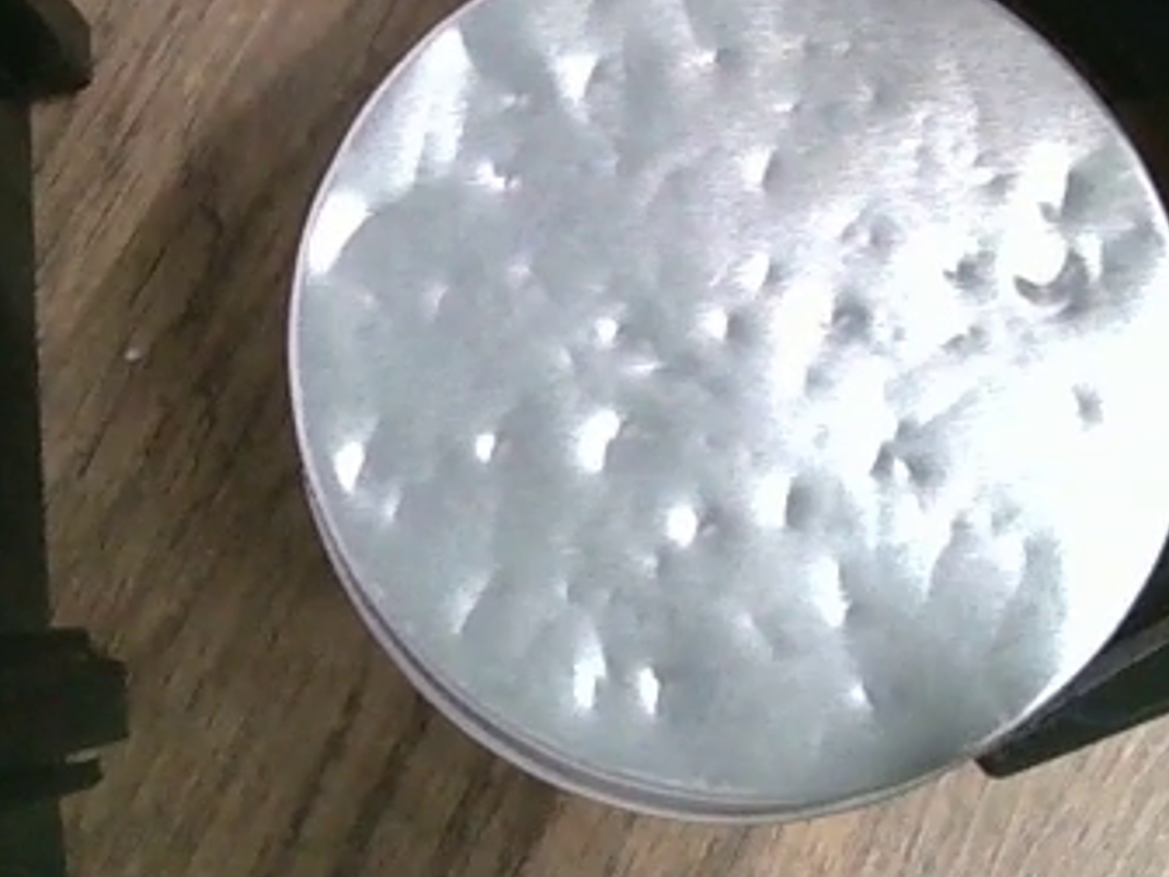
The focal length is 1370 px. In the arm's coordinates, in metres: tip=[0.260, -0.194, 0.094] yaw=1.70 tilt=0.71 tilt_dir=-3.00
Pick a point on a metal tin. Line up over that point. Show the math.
Metal tin: at (739, 318)
Where the gripper would land: (599, 753)
Error right in the picture: about 0.013 m
Error up in the picture: about 0.036 m
Picture right, in the arm's axes = (cos(yaw), sin(yaw)) = (cos(1.70), sin(1.70)) = (-0.129, 0.992)
Picture up, in the arm's axes = (-sin(yaw), cos(yaw)) = (-0.992, -0.129)
Move = error right * picture right + error up * picture up = 0.013 * (-0.129, 0.992) + 0.036 * (-0.992, -0.129) = (-0.037, 0.008) m
Target = tip + move = (0.260, -0.194) + (-0.037, 0.008) = (0.223, -0.186) m
Length of the move = sqrt((-0.037)^2 + 0.008^2) = 0.038 m
Lined up to begin with (within 0.02 m)? 0.038 >= 0.02, so no
